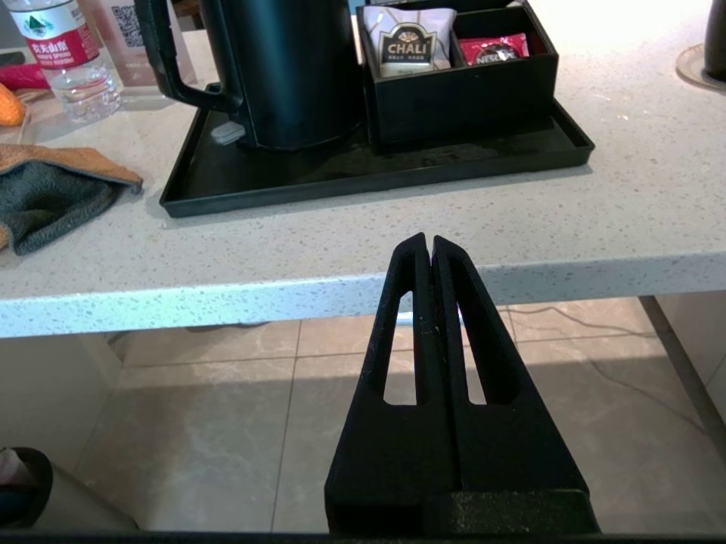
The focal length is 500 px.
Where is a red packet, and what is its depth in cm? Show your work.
Location: (485, 50)
Endpoints: (463, 52), (526, 43)
Size in the image = √((526 − 463)² + (52 − 43)²) = 64 px
Physical size ≈ 6.2 cm
Distance = focal length × physical size / size in the image = 500 × 6.2 / 64 = 48.4 cm
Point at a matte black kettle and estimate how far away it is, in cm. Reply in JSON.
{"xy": [283, 50], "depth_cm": 41.4}
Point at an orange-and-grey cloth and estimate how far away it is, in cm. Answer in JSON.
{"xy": [11, 195], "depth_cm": 41.6}
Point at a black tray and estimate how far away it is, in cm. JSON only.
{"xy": [226, 178], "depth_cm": 44.6}
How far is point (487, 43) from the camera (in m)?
0.49
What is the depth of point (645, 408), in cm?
120.3
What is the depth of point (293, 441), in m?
1.24
